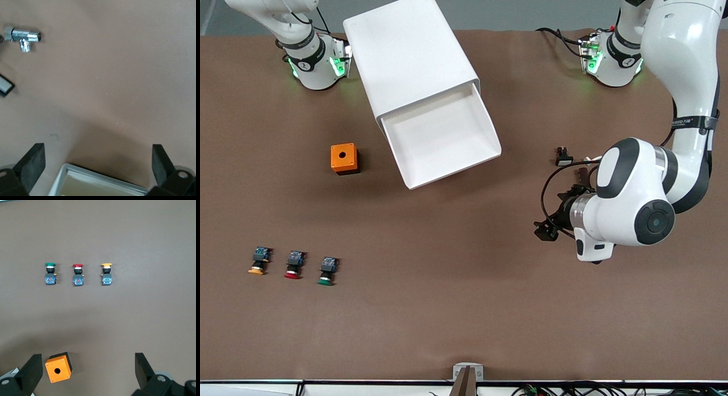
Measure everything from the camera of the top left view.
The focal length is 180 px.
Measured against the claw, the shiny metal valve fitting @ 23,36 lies left.
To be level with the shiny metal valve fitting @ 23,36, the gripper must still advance 6.1 in.
